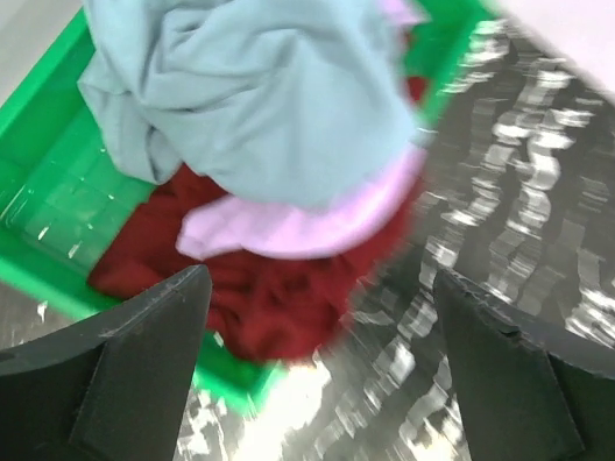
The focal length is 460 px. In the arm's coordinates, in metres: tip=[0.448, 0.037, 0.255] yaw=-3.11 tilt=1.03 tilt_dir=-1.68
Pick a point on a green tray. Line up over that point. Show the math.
Green tray: pixel (42, 203)
Where the gripper would land: (266, 288)
Offset right in the image ≈ -0.167 m
Offset up in the image ≈ 0.061 m
Image right, in the arm's axes = (cos(yaw), sin(yaw)) = (cos(-3.11), sin(-3.11)) = (-1.000, -0.032)
Image up, in the arm's axes = (-sin(yaw), cos(yaw)) = (0.032, -1.000)
Move = offset right × image right + offset up × image up = -0.167 × (-1.000, -0.032) + 0.061 × (0.032, -1.000) = (0.169, -0.056) m
Goal = tip + move = (0.448, 0.037) + (0.169, -0.056) = (0.617, -0.019) m
Distance to move = √(0.169² + (-0.056)²) = 0.178 m
Lined up to begin with (within 0.02 m)? 0.178 ≥ 0.02, so no
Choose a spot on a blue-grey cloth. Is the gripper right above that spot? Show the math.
Blue-grey cloth: pixel (260, 78)
Where the gripper would land: (266, 288)
Offset right in the image ≈ -0.014 m
Offset up in the image ≈ 0.126 m
Image right, in the arm's axes = (cos(yaw), sin(yaw)) = (cos(-3.11), sin(-3.11)) = (-1.000, -0.032)
Image up, in the arm's axes = (-sin(yaw), cos(yaw)) = (0.032, -1.000)
Move = offset right × image right + offset up × image up = -0.014 × (-1.000, -0.032) + 0.126 × (0.032, -1.000) = (0.018, -0.126) m
Goal = tip + move = (0.448, 0.037) + (0.018, -0.126) = (0.466, -0.089) m
Distance to move = √(0.018² + (-0.126)²) = 0.127 m
Lined up (within 0.02 m)? 0.127 ≥ 0.02, so no
